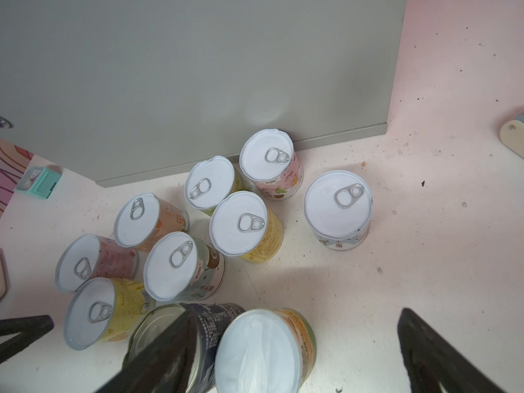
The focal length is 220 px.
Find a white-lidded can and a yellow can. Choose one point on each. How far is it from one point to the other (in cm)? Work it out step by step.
White-lidded can: at (338, 197), depth ≈ 24.0 cm
Yellow can: at (111, 303), depth ≈ 26.6 cm
Gap across the image ≈ 29.4 cm
Depth gap = 26.6 - 24.0 = 2.6 cm
Distance = √(gap across the image² + depth gap²) = √(29.4² + 2.6²) = 29.5 cm
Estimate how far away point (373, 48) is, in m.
0.21
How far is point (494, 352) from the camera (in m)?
0.21
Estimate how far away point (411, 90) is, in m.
0.34
